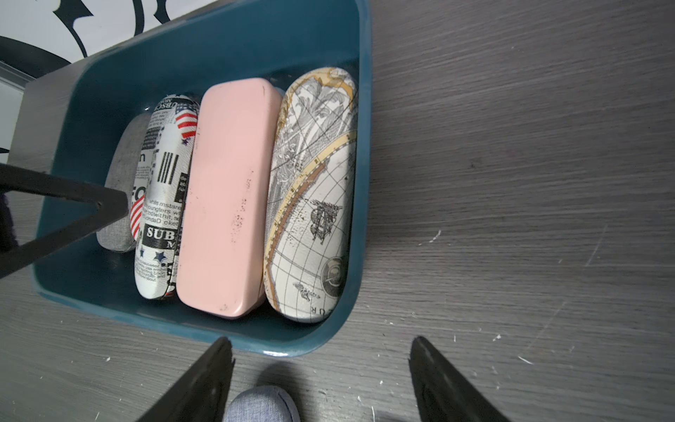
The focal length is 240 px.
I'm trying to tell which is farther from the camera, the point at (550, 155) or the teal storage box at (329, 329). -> point at (550, 155)
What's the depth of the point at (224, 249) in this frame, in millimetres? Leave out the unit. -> 166
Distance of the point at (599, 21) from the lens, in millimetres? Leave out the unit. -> 170
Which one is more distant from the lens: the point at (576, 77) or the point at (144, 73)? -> point at (144, 73)
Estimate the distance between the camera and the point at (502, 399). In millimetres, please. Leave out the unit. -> 153
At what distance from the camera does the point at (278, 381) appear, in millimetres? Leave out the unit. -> 209
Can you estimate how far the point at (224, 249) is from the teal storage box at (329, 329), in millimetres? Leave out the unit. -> 90
